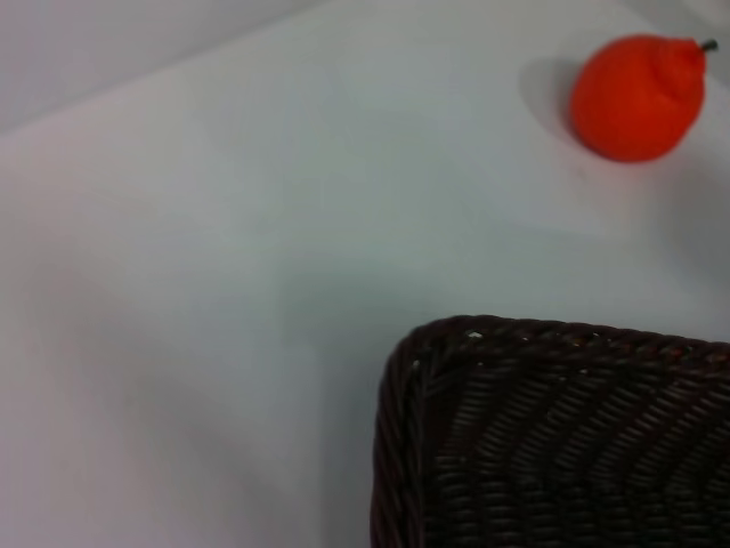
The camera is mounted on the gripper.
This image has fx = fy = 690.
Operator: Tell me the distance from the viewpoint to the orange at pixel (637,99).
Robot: The orange at pixel (637,99) sits 44.8 cm from the camera.
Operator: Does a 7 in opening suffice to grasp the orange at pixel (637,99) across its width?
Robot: yes
